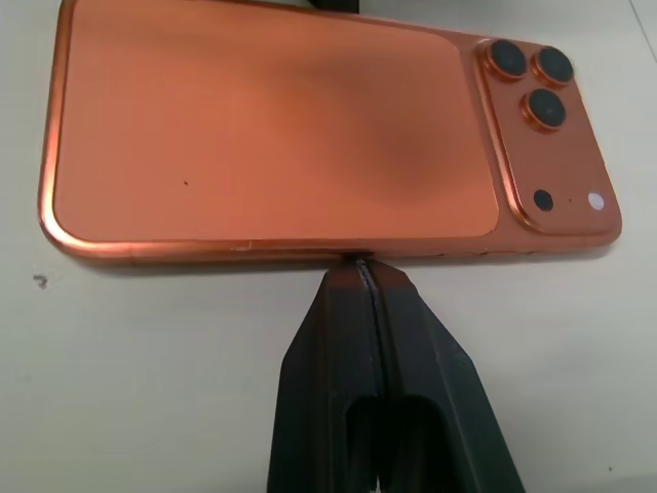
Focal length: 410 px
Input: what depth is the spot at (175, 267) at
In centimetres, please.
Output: 9.1 centimetres, roughly.
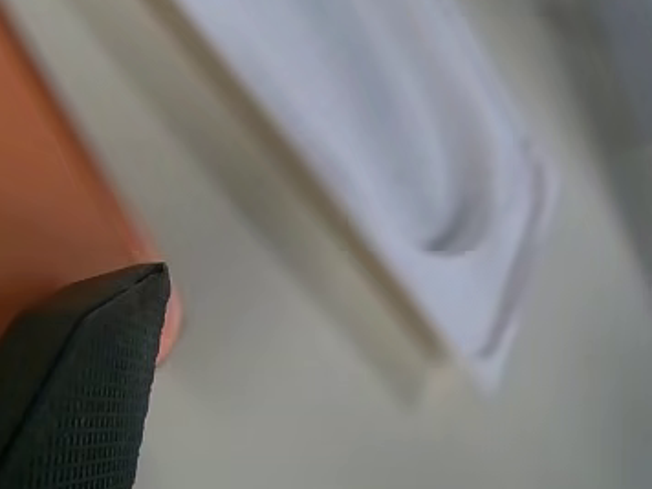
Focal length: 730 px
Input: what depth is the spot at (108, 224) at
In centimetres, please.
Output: 10.8 centimetres, roughly.
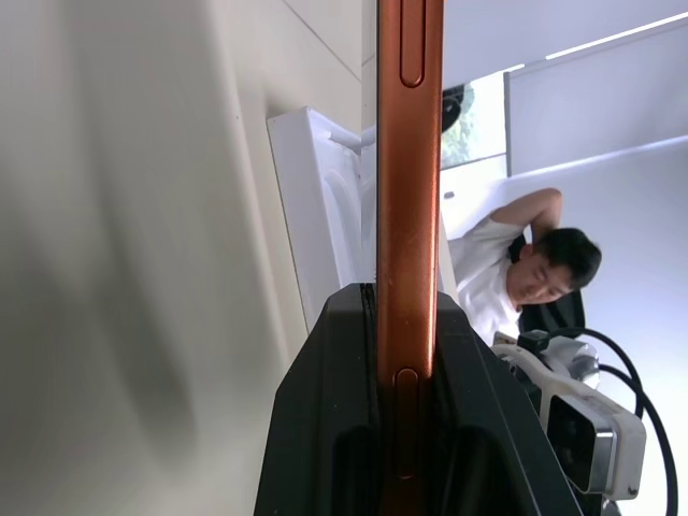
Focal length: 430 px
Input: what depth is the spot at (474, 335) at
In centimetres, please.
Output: 7.5 centimetres, roughly.
